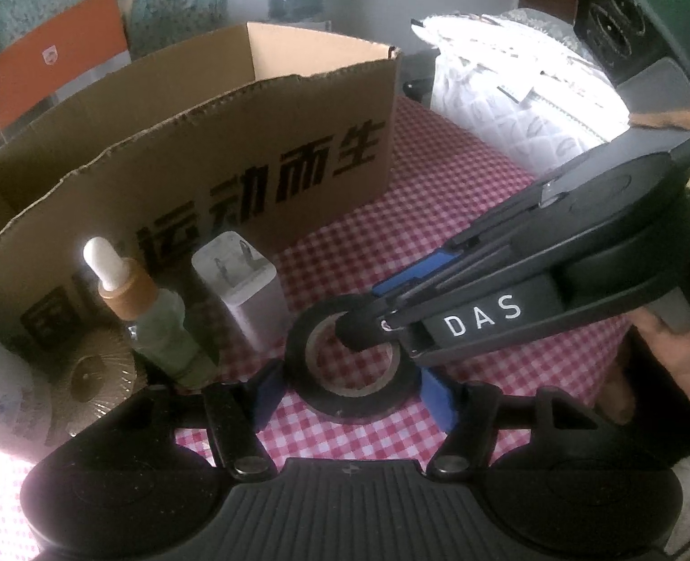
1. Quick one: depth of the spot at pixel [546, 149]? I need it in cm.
44.1
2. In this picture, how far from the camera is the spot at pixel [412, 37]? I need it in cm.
162.8
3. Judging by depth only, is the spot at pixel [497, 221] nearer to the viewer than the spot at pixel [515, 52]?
Yes.
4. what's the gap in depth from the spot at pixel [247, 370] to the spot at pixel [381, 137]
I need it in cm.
3.1
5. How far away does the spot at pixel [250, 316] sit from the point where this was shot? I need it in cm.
13.7
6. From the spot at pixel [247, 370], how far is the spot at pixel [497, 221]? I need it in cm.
13.2
